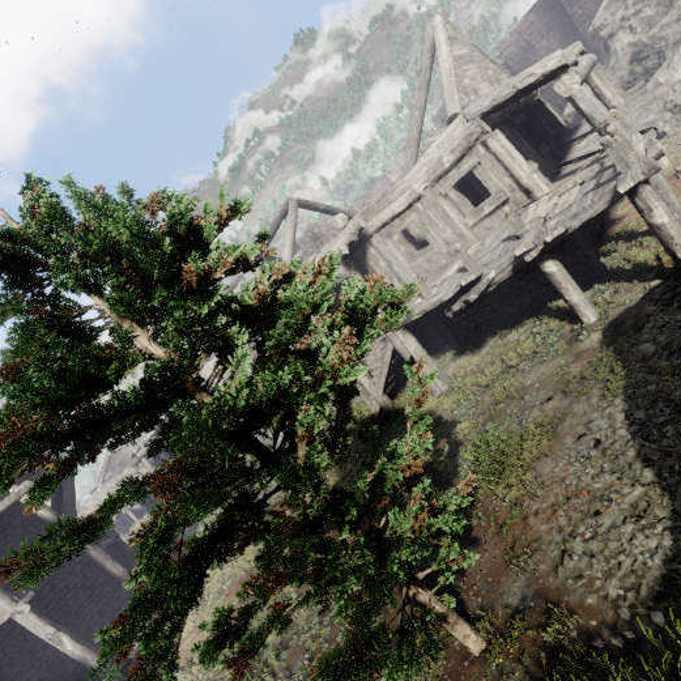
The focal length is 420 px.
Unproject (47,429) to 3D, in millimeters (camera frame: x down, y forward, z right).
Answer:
(691, 3334, -2239)

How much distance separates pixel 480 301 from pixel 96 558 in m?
17.1

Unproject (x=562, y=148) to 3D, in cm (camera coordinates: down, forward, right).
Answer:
(-653, 1409, 761)

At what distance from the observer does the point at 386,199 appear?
1330 cm

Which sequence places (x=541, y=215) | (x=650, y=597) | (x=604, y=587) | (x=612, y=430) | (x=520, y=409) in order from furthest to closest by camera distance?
(x=541, y=215), (x=520, y=409), (x=612, y=430), (x=604, y=587), (x=650, y=597)

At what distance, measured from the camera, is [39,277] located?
4.34 metres

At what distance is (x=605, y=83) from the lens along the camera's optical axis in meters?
12.6

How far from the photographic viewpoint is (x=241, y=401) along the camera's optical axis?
9.48ft

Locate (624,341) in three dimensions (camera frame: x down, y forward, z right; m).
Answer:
(0.03, 8.11, 5.74)

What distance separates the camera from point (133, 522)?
44.1m

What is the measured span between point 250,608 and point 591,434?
6.02 meters

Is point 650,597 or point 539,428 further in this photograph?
point 539,428

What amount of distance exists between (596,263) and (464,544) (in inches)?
326

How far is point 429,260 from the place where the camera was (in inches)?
535

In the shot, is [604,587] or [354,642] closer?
[354,642]

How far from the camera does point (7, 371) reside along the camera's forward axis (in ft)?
12.6

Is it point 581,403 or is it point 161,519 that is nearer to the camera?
point 161,519

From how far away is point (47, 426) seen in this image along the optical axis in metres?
3.27

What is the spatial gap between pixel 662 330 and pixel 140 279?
876 cm

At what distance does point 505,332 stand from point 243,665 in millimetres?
11364

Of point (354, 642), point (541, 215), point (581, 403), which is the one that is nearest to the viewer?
point (354, 642)

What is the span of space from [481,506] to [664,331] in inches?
188

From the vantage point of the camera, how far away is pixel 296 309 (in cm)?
368
